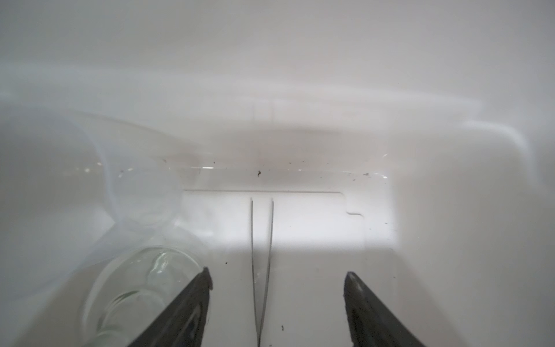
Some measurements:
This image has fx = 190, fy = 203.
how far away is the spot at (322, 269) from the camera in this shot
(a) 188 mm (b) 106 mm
a
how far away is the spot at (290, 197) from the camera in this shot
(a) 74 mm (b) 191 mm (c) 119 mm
b
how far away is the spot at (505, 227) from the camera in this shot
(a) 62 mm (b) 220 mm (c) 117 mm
c
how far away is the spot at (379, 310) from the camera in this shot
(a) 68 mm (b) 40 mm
a
